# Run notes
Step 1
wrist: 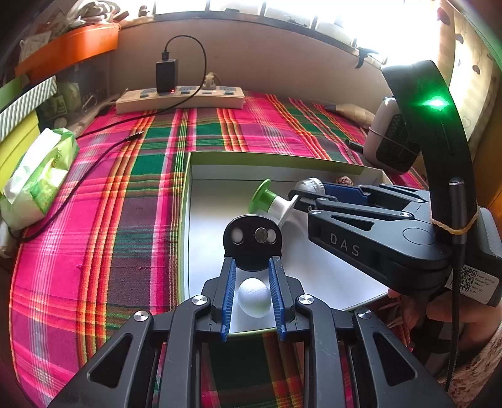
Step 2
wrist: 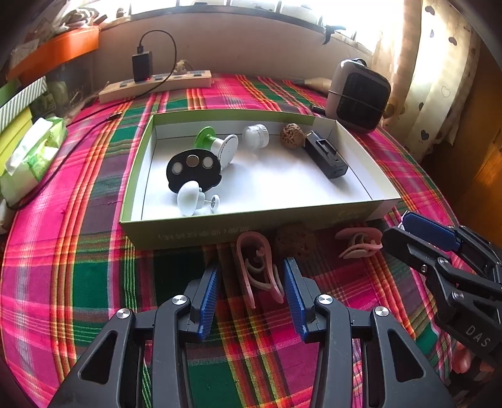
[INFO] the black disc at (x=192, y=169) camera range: 15 centimetres
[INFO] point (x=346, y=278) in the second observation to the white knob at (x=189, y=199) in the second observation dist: 13 centimetres
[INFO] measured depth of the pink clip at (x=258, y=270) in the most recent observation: 12 centimetres
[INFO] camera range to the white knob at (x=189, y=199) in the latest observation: 13 centimetres
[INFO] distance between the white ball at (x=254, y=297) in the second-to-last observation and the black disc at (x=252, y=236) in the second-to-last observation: 4 centimetres
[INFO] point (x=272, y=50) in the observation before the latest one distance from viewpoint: 36 centimetres
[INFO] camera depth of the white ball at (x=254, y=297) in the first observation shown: 10 centimetres
